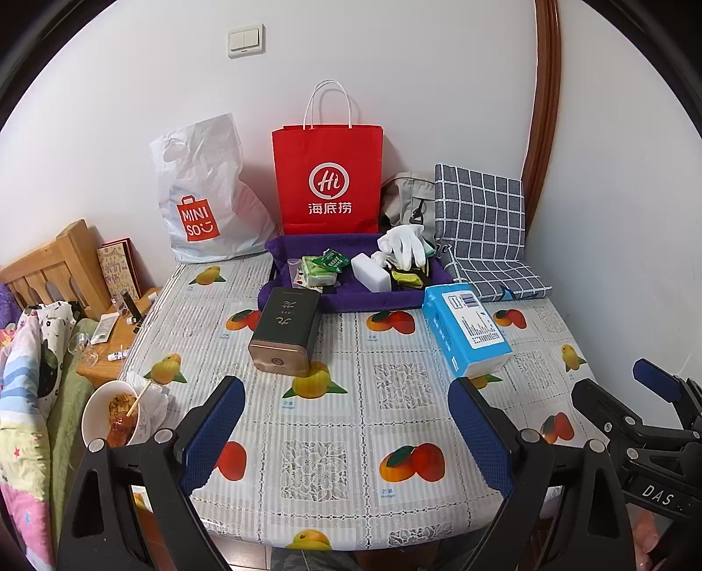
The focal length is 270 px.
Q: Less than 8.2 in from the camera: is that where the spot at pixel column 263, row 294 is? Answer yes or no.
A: No
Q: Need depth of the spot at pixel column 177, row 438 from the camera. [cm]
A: 6.6 cm, roughly.
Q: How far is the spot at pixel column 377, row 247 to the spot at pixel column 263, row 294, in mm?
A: Best guess: 291 mm.
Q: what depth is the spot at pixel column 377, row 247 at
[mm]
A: Maybe 608 mm.
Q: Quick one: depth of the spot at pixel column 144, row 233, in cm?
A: I'd say 66.0 cm.
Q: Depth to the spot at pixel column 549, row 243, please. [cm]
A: The camera is 62.3 cm from the spot at pixel column 549, row 243.
